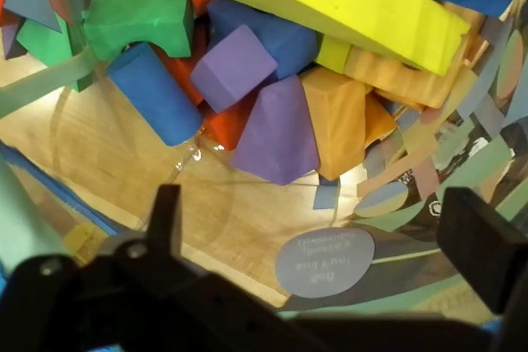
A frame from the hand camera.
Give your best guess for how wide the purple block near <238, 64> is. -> About 3.7cm.
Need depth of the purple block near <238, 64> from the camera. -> About 31.0cm.
